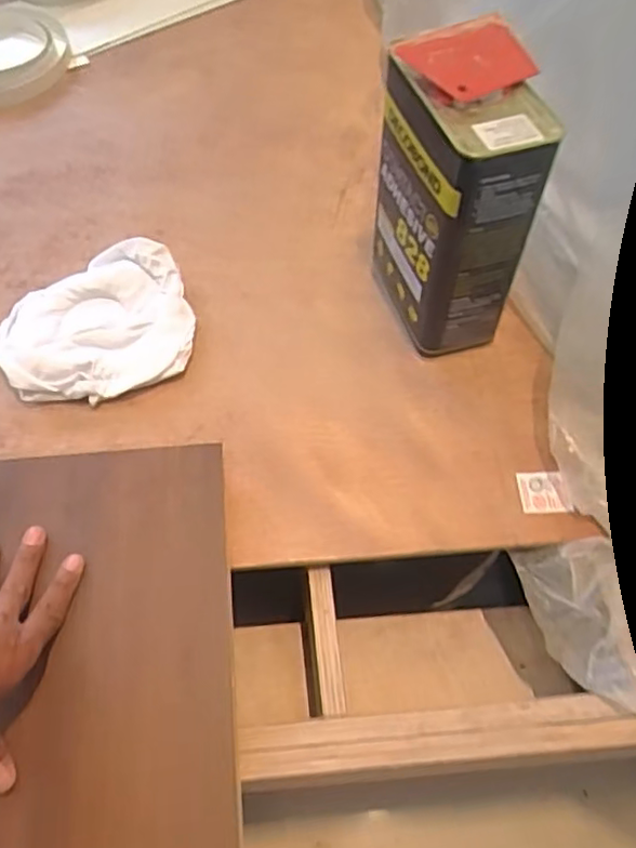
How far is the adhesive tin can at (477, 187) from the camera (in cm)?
63.6
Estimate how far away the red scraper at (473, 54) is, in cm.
54.9
